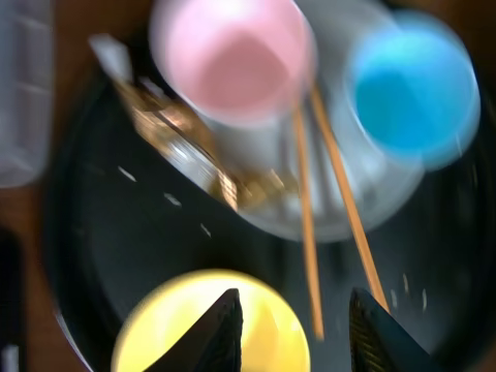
Q: Can you see if the blue cup at (411, 82) is left of the fingertips? Return a boolean.
A: false
Q: L/R offset to the pink cup at (250, 35) from the tips in meters? Roughly is fine. Number only. Positive means right.
A: -0.03
Q: Tell me the sideways distance I'd have to cover to line up with the gold wrapper at (169, 125). Answer in meters. Roughly is fine. Number only. Count right as positive.
A: -0.08
Q: What's the remaining forward stroke to the blue cup at (411, 82) in meters? Roughly is fine. Number only.
A: 0.14
